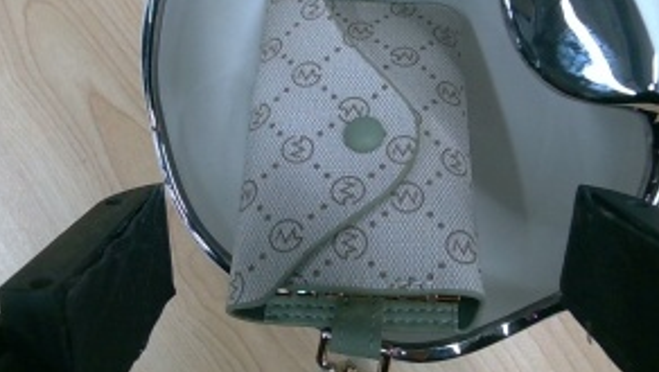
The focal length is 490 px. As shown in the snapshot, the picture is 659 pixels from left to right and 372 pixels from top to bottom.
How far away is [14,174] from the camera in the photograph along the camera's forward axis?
196mm

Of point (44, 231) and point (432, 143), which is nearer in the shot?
point (432, 143)

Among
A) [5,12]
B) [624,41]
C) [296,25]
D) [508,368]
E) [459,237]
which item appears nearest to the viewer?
[624,41]

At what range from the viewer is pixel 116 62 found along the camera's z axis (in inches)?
7.66

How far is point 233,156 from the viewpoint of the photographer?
0.149 m

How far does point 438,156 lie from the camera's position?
12.6cm

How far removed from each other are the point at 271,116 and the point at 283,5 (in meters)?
0.051

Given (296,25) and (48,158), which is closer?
(296,25)

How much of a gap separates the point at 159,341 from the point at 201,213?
0.100 metres

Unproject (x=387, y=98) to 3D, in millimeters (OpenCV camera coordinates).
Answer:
(14, -21, 118)

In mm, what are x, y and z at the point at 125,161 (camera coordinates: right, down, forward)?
(-84, -10, 200)

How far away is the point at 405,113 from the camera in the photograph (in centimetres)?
11.5

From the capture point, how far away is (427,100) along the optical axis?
0.425 feet

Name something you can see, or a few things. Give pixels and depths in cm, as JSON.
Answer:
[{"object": "curved chrome blade", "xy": [574, 10], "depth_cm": 8.9}, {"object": "grey patterned key pouch", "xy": [359, 161], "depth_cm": 10.9}]

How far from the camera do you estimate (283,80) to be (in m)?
0.129

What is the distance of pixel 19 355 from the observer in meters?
0.063

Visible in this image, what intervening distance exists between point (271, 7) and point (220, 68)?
1.14 inches

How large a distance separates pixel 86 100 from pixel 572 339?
0.772ft
